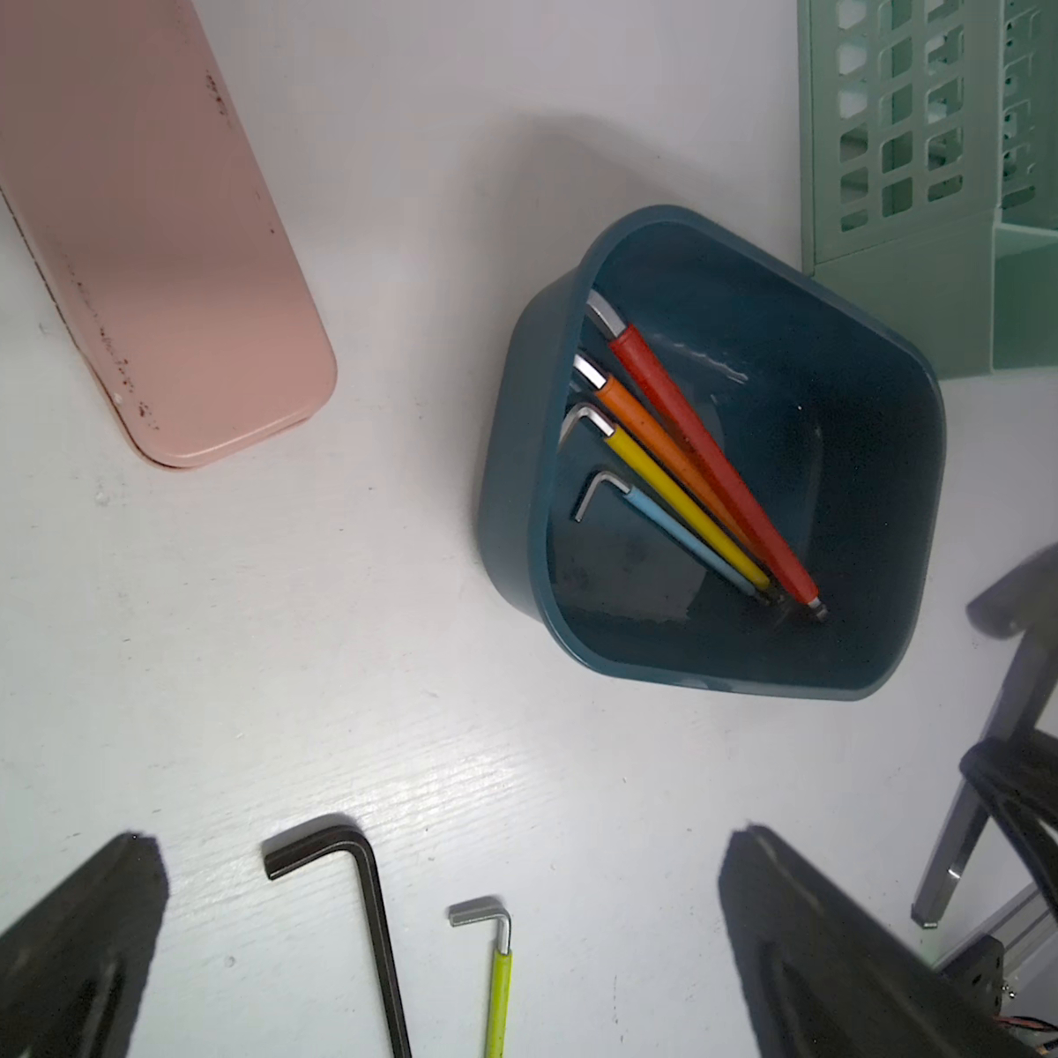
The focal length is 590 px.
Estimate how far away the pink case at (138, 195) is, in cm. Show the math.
Real size ≈ 7.0 cm
Edge pixels: (29, 246), (248, 146)
Size in the image = sqrt((248 - 29)^2 + (246 - 146)^2) = 241 px
Depth = focal length * real size / size in the image = 590 * 7.0 / 241 = 17.1 cm
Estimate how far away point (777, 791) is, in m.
0.369
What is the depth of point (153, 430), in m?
0.183
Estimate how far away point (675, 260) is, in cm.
24.1
